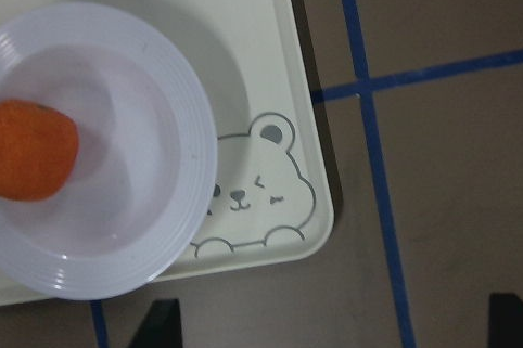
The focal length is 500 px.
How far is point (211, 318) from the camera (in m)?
0.398
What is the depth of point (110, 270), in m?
0.398
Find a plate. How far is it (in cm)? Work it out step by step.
Pixel: (129, 209)
Opposite edges: (80, 2), (80, 298)
Size in pixels = 298 - 2 = 296 px
True size ≈ 22.5 cm
Distance from the camera = focal length · true size / size in pixels = 500 · 22.5 / 296 = 38.0 cm
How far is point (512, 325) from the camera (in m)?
0.129
